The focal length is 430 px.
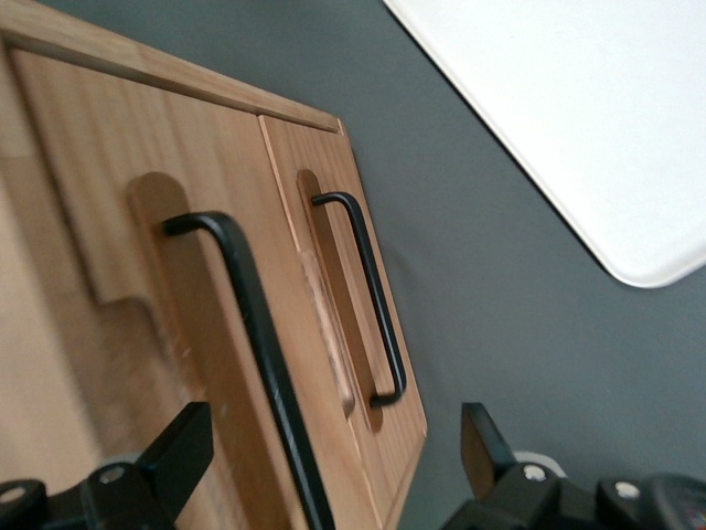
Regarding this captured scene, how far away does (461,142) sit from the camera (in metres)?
0.400

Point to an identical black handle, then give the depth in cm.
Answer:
(376, 295), 33.8 cm

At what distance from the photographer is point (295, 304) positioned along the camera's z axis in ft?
0.849

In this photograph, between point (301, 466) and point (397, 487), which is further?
point (397, 487)

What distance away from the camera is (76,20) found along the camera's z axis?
14.9 centimetres

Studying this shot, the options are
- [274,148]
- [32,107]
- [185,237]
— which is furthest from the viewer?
[274,148]

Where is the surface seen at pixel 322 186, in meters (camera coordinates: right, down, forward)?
(-0.028, -0.064, 0.340)

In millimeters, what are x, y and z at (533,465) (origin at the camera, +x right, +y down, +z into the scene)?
(40, 46, 96)

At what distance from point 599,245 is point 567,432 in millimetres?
189

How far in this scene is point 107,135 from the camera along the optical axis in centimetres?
15.5

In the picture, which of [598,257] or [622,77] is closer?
[622,77]

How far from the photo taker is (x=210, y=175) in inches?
8.23

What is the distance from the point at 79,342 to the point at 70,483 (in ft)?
0.134

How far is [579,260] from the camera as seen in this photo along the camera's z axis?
1.269 ft

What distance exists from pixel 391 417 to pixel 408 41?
344mm

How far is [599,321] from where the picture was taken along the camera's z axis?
391 millimetres

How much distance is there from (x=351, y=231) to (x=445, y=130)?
13.6cm

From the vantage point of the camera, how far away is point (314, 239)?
30.4cm
